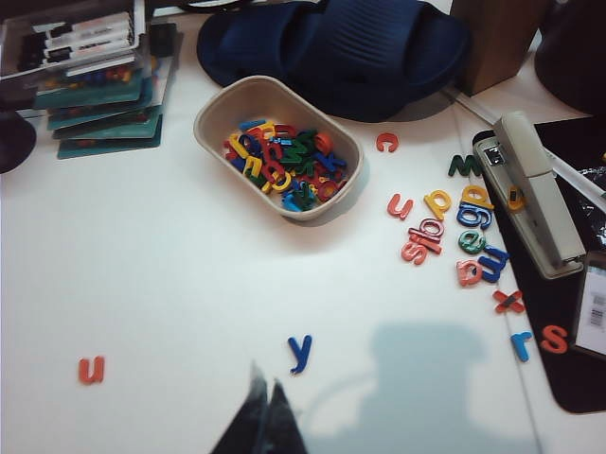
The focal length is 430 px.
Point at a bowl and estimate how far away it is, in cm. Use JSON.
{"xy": [258, 96], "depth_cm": 49.7}
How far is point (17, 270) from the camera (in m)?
0.468
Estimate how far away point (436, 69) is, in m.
0.431
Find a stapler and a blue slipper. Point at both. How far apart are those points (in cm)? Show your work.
Stapler: pixel (512, 156), depth ~ 40.4 cm
Blue slipper: pixel (361, 59), depth ~ 43.0 cm
Offset in the image plane ~ 17.1 cm
Depth offset = 43.0 - 40.4 = 2.6 cm
Straight-line distance = sqrt(offset in the image plane**2 + depth offset**2) = sqrt(17.1**2 + 2.6**2) = 17.3 cm
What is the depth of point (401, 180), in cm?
46.5
